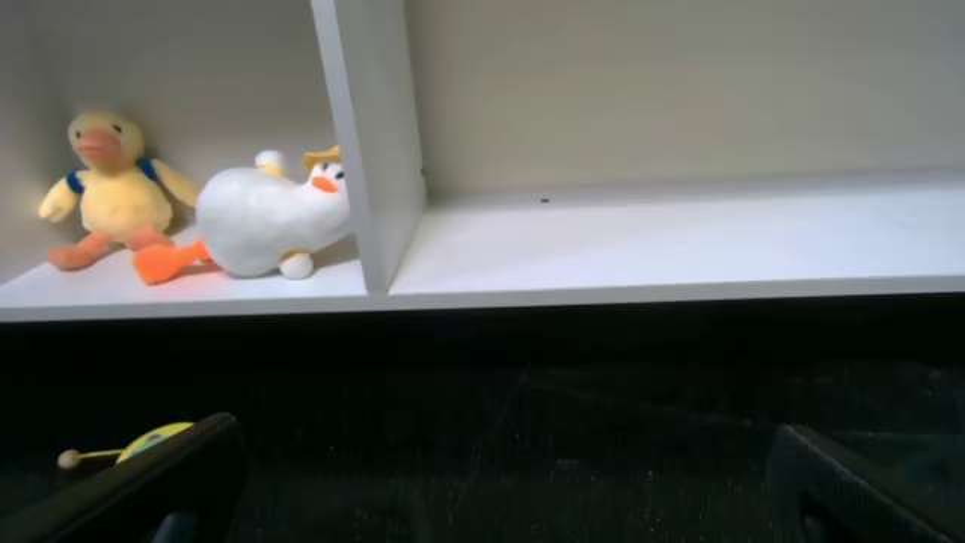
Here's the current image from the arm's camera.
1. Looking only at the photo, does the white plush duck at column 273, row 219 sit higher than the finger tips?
Yep.
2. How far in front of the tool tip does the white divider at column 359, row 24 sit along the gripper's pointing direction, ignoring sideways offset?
About 24.5 centimetres.
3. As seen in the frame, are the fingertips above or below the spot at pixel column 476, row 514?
Above.
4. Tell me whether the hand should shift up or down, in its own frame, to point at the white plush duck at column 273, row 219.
Down.
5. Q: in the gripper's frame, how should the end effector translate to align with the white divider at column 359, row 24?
7.5 centimetres left; 6.7 centimetres up.
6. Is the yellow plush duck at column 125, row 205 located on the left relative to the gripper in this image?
Yep.
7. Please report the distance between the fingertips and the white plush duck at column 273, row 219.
About 27.7 centimetres.
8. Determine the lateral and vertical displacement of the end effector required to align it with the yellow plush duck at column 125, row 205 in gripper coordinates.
30.2 centimetres left; 6.9 centimetres down.
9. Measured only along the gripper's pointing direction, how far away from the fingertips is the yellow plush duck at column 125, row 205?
About 30.9 centimetres.
